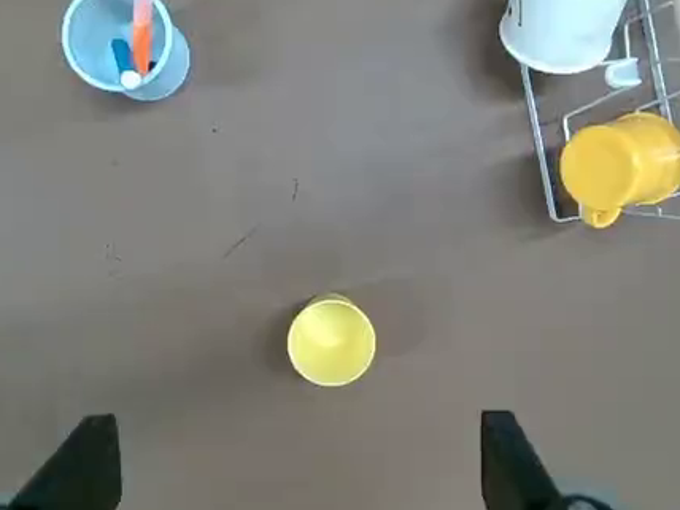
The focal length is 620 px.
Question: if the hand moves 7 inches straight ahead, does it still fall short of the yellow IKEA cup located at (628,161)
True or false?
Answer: True

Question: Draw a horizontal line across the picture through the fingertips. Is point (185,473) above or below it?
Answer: Below

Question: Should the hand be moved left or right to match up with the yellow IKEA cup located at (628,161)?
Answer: Right

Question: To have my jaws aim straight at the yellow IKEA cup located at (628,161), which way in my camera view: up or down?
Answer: Up

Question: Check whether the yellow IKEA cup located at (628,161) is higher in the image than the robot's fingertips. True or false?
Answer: True

